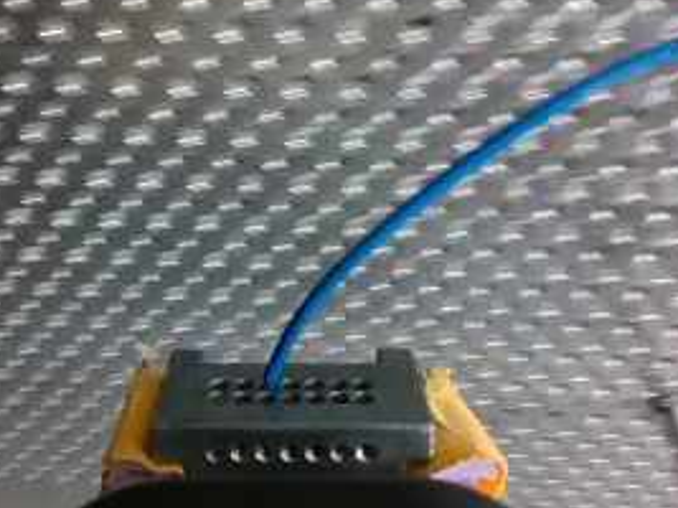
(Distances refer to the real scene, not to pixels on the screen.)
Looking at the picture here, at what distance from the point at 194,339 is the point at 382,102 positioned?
0.486ft

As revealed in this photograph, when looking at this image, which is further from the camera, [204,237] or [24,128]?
[204,237]

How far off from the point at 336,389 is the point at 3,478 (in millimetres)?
393

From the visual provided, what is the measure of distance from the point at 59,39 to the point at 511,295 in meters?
0.201

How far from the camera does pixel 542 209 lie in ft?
0.972

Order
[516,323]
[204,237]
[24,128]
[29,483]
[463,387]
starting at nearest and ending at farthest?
[24,128] → [204,237] → [516,323] → [463,387] → [29,483]

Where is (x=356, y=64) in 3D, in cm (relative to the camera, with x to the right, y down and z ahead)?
(0.6, -6.3, 26.2)

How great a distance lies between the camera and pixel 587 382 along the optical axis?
0.354 meters

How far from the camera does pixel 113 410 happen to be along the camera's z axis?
39.0cm

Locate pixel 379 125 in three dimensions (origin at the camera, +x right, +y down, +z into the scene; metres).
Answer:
(0.014, -0.045, 0.276)

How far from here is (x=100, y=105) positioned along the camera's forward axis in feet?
0.903

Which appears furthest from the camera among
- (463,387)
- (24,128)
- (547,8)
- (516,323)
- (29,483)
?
(29,483)

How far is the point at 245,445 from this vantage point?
11.0 cm

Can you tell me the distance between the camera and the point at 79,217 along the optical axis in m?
0.309

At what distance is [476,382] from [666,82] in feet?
0.516

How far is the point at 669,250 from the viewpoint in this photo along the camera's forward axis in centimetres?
30.5

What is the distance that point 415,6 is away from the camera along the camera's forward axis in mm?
248

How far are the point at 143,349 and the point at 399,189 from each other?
0.151 m

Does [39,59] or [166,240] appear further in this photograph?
[166,240]

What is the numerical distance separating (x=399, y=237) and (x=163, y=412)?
0.204 m

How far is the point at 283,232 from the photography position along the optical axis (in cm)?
30.9

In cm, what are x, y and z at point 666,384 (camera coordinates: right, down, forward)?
(14.5, 5.9, 35.3)

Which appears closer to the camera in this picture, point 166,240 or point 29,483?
point 166,240
